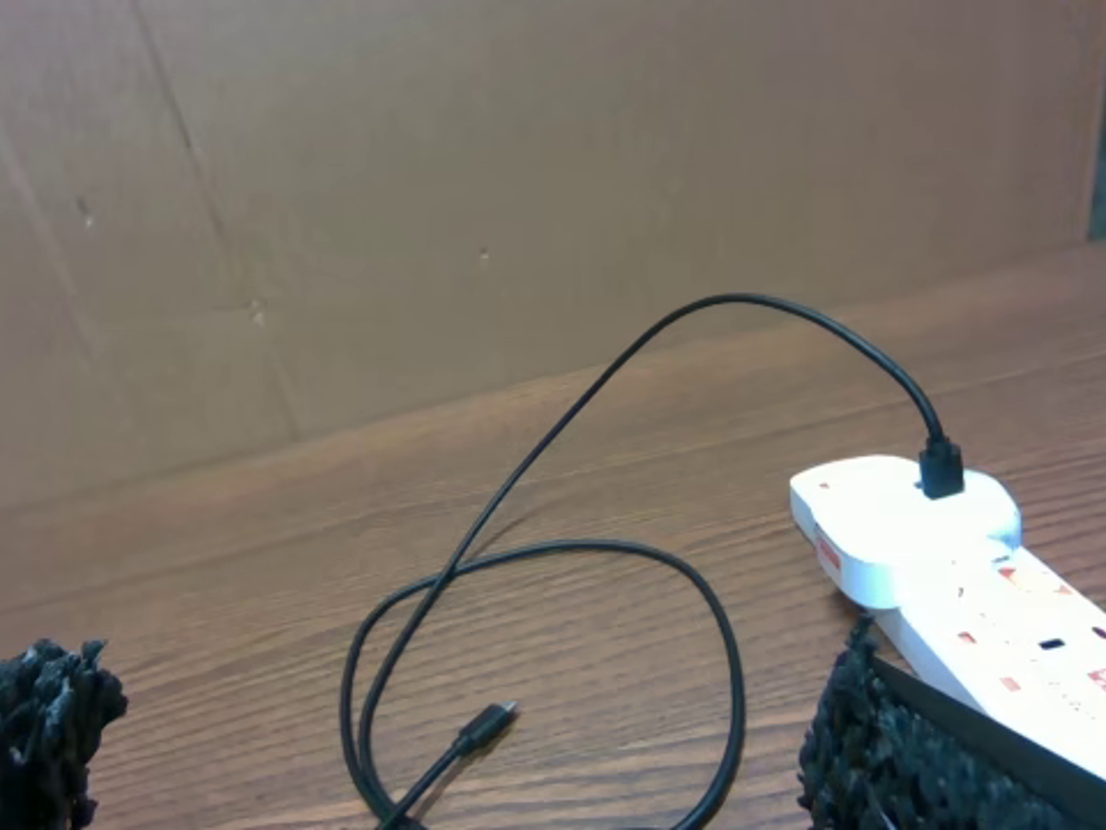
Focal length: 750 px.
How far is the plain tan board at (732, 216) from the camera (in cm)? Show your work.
Actual size ≈ 68.0 cm
Edges: (224, 216), (1084, 216)
Size in pixels = 1084 − 224 = 860 px
Depth = focal length × actual size ÷ size in pixels = 750 × 68.0 ÷ 860 = 59.3 cm
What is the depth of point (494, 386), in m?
0.641
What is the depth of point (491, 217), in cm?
58.4
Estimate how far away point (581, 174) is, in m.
0.571
